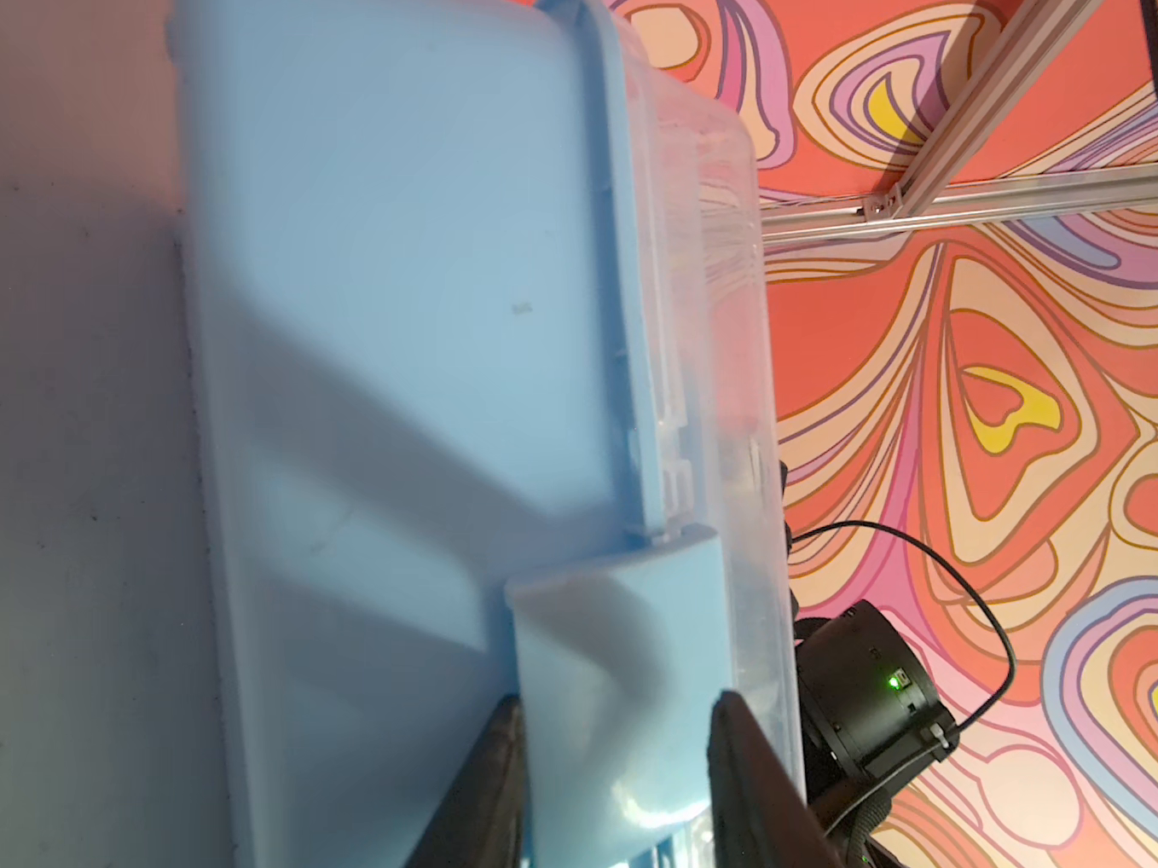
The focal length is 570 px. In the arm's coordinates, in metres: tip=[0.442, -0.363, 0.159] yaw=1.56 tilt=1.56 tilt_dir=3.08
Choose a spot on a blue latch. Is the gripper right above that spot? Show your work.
Blue latch: pixel (606, 656)
Where the gripper would land: (595, 737)
Error right in the picture ≈ -0.007 m
Error up in the picture ≈ 0.008 m
Picture right, in the arm's axes = (cos(yaw), sin(yaw)) = (cos(1.56), sin(1.56)) = (0.011, 1.000)
Picture up, in the arm's axes = (-sin(yaw), cos(yaw)) = (-1.000, 0.011)
Move = error right × picture right + error up × picture up = -0.007 × (0.011, 1.000) + 0.008 × (-1.000, 0.011) = (-0.008, -0.007) m
Target = tip + move = (0.442, -0.363) + (-0.008, -0.007) = (0.434, -0.370) m
Length of the move = √((-0.008)² + (-0.007)²) = 0.011 m
Lined up (within 0.02 m)? 0.011 < 0.02, so yes
